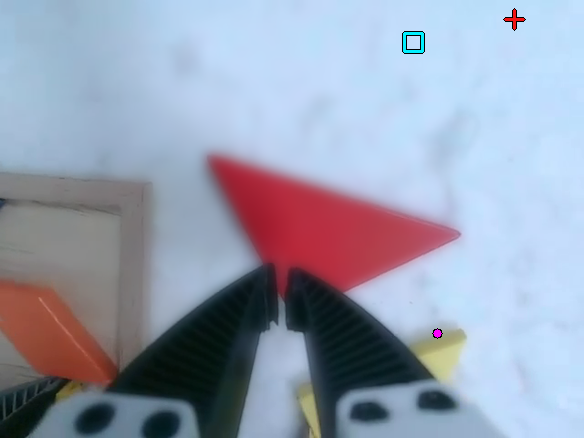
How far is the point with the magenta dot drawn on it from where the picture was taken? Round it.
Approximately 16 centimetres.
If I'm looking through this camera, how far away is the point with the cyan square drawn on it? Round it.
The depth is 14 centimetres.
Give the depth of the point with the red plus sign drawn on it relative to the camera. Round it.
It's 14 centimetres away.
